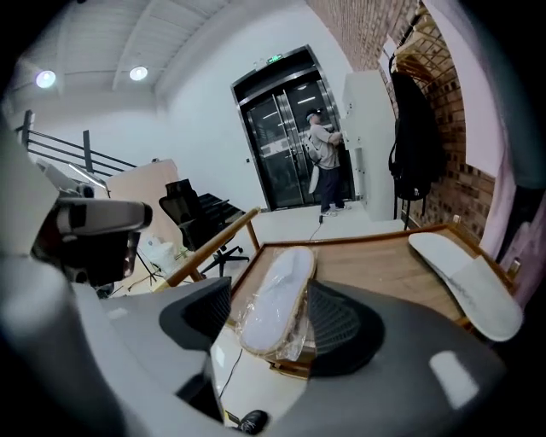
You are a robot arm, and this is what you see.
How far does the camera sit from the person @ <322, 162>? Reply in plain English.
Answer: 5.8 feet from the camera.
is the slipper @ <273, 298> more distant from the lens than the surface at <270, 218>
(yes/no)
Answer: No.
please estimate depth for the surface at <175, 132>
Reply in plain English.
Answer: It's 10.6 feet away.
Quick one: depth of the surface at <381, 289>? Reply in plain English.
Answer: It's 0.6 feet away.
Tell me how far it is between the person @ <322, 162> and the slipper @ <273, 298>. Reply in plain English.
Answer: I get 6.4 feet.
